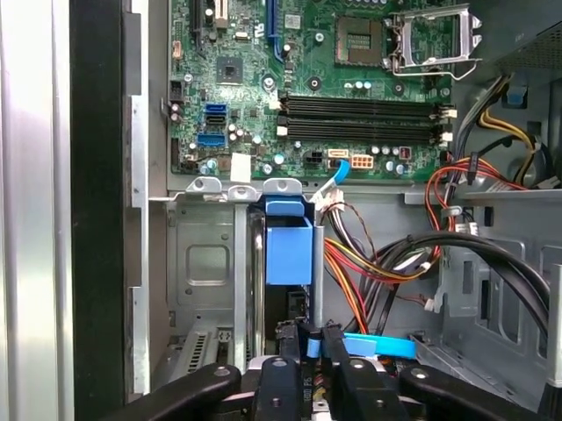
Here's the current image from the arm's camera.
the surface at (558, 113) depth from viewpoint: 323 millimeters
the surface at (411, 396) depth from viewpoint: 99 millimeters
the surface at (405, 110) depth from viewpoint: 300 millimeters
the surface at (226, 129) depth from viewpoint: 287 millimeters
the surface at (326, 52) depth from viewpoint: 295 millimeters
